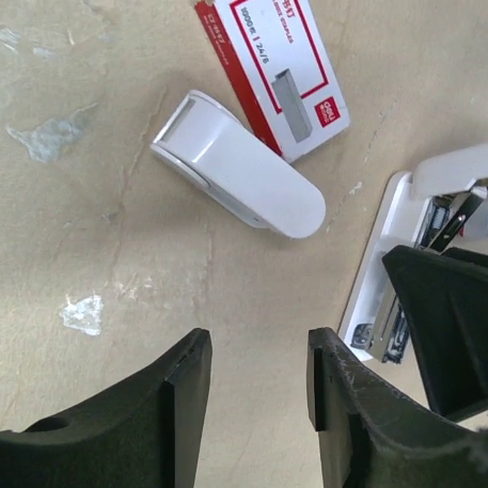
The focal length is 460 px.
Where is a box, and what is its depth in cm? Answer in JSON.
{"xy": [261, 31], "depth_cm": 17.0}
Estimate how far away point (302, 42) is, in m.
0.179
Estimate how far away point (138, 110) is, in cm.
17.3
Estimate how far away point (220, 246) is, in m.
0.205
